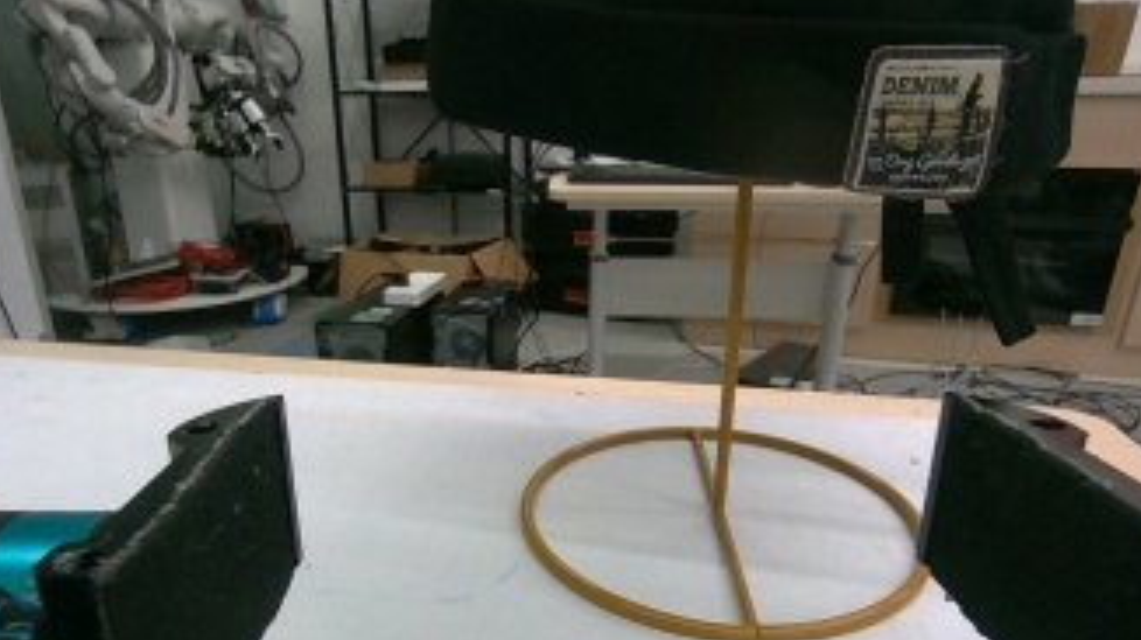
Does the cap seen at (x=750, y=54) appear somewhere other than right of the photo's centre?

no

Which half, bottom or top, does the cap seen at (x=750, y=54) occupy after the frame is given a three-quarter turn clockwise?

top

